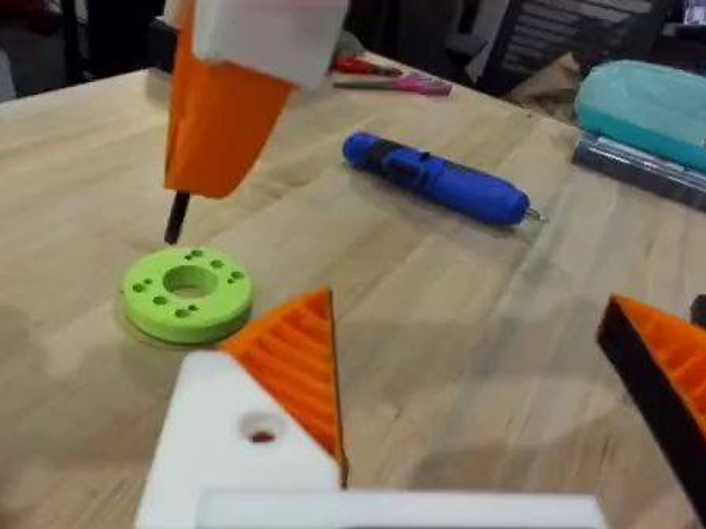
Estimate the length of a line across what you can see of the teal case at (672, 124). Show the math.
True span ≈ 11.2 cm
Opposite edges: (661, 157), (690, 75)
Apparent span = √((690 - 661)² + (157 - 75)²) = 87 px
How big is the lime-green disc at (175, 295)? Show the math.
True span ≈ 8.5 cm
Opposite edges: (122, 295), (251, 295)
Apparent span = 251 - 122 = 129 px
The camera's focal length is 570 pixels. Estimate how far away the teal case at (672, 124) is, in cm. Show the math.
Depth = focal length · true span / apparent span = 570 · 11.2 / 87 = 73.4 cm
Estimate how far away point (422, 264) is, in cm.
51.1
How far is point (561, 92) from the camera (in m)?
1.464
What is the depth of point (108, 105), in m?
0.643
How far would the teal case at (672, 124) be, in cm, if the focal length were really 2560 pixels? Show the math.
Depth = focal length · true span / apparent span = 2560 · 11.2 / 87 = 329.6 cm
